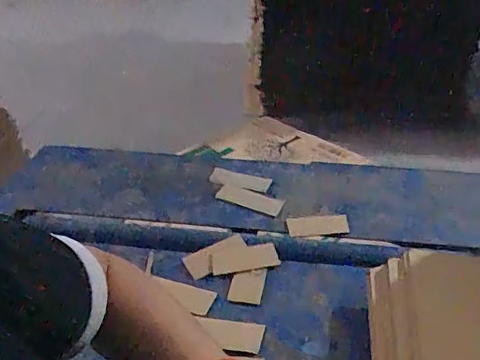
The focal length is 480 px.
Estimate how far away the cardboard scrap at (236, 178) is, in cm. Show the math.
Edges: (211, 173), (270, 185)
Actual size ≈ 9.2 cm
Apparent size = √((270 - 211)² + (185 - 173)²) = 60 px
Distance from the camera = focal length · actual size / apparent size = 480 · 9.2 / 60 = 73.6 cm
